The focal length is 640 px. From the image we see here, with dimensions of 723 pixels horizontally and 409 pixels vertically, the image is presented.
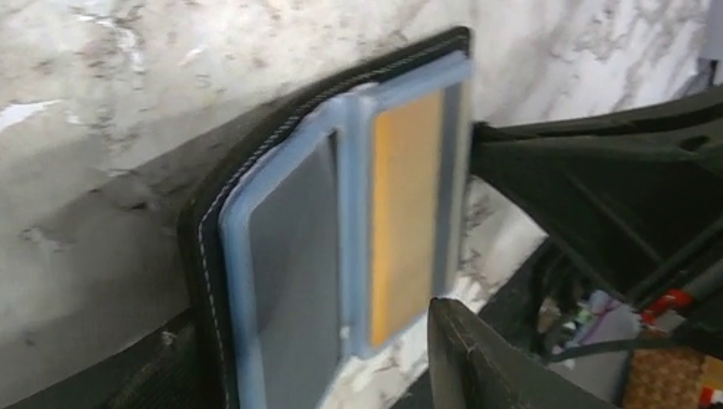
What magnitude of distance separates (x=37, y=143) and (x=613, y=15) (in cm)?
34.0

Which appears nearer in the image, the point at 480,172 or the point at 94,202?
the point at 94,202

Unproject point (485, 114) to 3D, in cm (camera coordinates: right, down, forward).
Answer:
(5.2, -3.8, 27.0)

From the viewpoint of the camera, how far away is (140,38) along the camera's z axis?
13.0cm

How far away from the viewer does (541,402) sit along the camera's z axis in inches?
3.28

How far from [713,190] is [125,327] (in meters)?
0.183

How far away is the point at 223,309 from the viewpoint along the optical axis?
5.36 inches

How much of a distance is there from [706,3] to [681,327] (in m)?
0.449

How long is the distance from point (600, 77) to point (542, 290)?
0.436 ft

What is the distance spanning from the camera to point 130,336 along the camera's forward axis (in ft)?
0.485

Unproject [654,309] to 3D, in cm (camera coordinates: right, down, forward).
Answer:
(10.6, 3.8, 23.1)

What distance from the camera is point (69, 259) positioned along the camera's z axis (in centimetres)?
13.0

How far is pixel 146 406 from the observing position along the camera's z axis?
9.1 centimetres

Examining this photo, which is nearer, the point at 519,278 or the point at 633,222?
the point at 633,222

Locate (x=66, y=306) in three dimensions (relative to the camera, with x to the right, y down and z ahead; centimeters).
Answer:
(-6.2, 2.2, 13.2)

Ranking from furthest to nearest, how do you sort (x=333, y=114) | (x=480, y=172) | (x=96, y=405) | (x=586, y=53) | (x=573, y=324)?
(x=573, y=324) → (x=586, y=53) → (x=480, y=172) → (x=333, y=114) → (x=96, y=405)

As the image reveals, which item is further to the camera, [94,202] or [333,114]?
[333,114]

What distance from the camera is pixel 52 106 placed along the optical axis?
0.119m

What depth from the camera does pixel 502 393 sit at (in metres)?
0.087

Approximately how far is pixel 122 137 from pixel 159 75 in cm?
1.5

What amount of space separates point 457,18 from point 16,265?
0.166m

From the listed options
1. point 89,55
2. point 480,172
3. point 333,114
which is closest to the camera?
point 89,55

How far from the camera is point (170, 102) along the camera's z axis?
0.458ft
